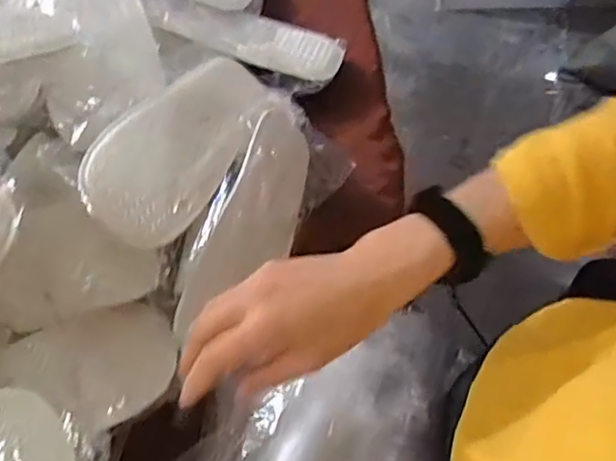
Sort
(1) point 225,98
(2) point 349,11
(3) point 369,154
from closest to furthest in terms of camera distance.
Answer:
(1) point 225,98, (3) point 369,154, (2) point 349,11

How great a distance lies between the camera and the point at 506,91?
1.762 meters

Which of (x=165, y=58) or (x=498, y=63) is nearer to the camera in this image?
(x=165, y=58)

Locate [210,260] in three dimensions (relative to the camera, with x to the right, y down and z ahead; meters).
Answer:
(-0.085, 0.026, 0.545)

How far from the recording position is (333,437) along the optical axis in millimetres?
530

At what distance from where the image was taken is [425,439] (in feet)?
1.740

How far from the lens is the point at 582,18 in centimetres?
191.6

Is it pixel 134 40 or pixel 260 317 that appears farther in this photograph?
pixel 134 40

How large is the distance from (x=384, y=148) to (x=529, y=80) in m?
1.245

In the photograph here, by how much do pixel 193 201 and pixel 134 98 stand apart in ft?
0.474

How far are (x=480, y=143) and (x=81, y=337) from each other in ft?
4.185

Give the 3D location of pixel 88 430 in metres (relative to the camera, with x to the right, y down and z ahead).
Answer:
(-0.164, 0.150, 0.466)

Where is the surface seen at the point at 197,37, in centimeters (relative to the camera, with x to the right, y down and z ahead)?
(-12.4, -21.6, 70.4)

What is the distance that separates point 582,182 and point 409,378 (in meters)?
0.237

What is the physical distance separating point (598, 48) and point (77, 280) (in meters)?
1.683

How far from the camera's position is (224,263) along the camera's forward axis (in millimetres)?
550

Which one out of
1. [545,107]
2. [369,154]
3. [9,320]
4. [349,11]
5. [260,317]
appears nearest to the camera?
[260,317]

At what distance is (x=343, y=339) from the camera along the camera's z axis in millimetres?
397

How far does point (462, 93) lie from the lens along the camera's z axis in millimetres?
1766

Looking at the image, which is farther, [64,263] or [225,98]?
[225,98]

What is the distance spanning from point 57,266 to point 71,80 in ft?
0.583

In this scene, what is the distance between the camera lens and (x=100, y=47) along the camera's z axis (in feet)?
2.010

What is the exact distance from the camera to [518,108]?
5.656 ft
